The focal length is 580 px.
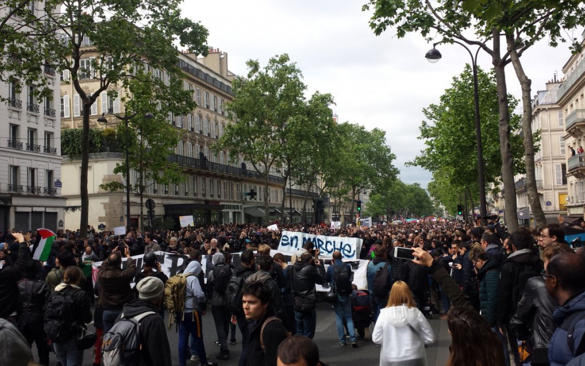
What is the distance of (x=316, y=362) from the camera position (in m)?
2.86

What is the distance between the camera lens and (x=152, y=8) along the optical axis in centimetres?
2030

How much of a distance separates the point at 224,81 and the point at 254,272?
5726 centimetres

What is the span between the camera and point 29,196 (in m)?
36.7

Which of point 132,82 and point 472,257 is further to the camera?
point 132,82

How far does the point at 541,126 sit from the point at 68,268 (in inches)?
2487

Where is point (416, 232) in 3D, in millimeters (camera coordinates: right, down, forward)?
(4645, 1867, 21625)

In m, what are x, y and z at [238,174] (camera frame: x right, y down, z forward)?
(-5.80, -0.95, 62.41)

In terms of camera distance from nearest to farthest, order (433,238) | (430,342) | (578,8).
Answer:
(430,342)
(578,8)
(433,238)

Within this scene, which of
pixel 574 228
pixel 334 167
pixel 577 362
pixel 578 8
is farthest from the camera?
pixel 334 167

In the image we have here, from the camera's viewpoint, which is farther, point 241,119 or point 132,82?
point 241,119

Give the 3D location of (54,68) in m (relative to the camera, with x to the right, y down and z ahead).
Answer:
(-8.13, -3.91, 19.64)

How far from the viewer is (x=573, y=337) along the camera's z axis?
3.16 m

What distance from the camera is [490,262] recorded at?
6.75m

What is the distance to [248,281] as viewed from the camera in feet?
19.7

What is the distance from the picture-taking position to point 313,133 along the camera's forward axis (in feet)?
162

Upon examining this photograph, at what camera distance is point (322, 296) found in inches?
417

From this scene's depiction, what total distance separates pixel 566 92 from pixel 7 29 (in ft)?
134

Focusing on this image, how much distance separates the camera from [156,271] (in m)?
8.38

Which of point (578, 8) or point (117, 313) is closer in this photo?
point (117, 313)

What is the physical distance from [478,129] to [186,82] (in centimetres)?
3660

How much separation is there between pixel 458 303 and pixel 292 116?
4543 cm

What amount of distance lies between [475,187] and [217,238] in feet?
138
